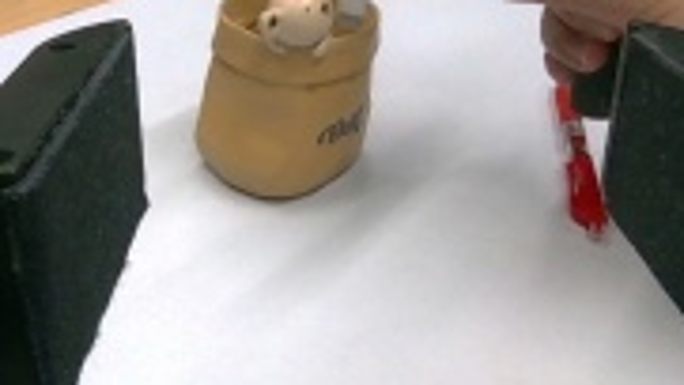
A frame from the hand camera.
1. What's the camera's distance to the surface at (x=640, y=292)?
It's about 34.5 centimetres away.
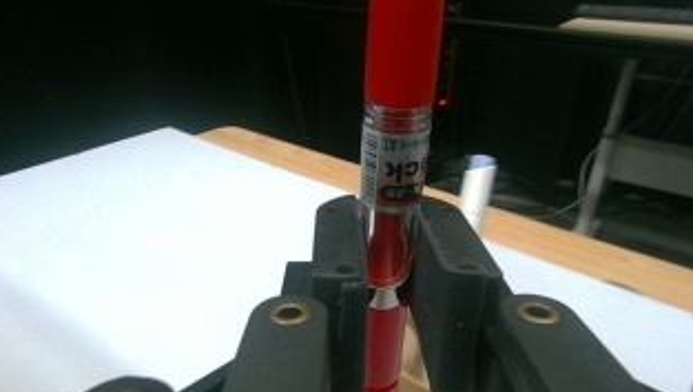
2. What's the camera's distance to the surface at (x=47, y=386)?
It's about 25.5 centimetres away.
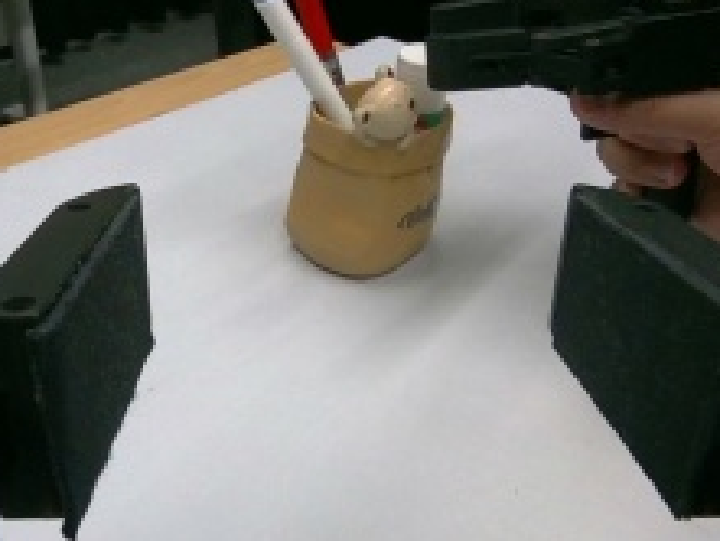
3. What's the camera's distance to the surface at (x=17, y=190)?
It's about 41.2 centimetres away.
